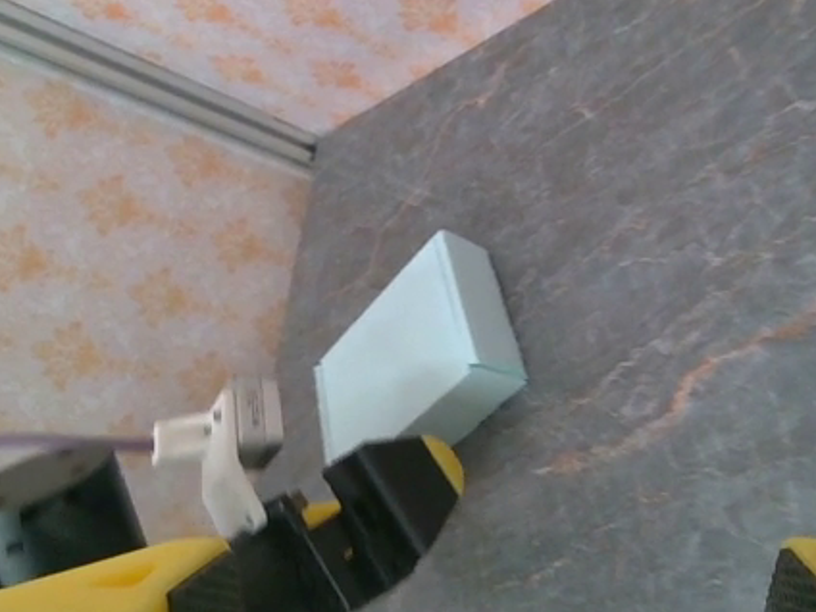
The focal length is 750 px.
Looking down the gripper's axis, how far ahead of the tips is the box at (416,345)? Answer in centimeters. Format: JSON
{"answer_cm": 32.7}

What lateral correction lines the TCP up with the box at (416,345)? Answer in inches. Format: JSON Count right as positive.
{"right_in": -2.0}

